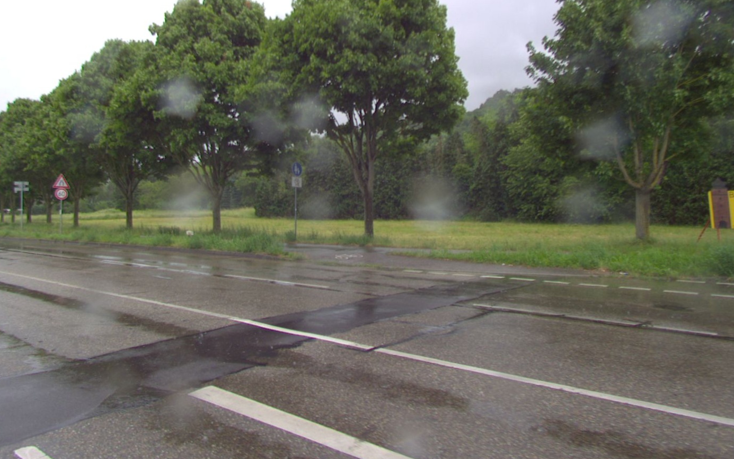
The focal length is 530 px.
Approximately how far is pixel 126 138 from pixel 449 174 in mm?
35009

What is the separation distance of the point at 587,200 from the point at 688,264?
96.2 feet

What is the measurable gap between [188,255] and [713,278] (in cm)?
1478

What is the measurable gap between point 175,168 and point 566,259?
2428 centimetres

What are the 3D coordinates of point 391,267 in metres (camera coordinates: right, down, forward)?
(0.65, 1.01, 14.59)

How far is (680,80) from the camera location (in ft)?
53.6

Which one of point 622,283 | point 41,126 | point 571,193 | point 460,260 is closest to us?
point 622,283

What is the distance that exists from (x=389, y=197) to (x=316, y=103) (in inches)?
1486

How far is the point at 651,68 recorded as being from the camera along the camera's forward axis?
16435 millimetres

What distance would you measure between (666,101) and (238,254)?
45.6 feet

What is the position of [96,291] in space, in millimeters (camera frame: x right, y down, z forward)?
(-5010, 1127, 9418)

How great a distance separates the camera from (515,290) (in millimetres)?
14188

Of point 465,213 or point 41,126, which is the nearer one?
point 41,126

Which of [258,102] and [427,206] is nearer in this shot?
[258,102]

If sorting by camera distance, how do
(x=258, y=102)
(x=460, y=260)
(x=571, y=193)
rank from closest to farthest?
1. (x=460, y=260)
2. (x=258, y=102)
3. (x=571, y=193)

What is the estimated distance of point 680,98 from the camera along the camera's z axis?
16227 millimetres

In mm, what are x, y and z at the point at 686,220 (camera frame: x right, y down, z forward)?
(21672, -645, 38502)

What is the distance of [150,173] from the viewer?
30086 mm

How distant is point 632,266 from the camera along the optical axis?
513 inches

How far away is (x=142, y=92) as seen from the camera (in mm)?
22951

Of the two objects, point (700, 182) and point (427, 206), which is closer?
point (700, 182)

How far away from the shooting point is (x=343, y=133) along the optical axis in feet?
66.1

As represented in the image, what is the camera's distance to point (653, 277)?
1253 centimetres
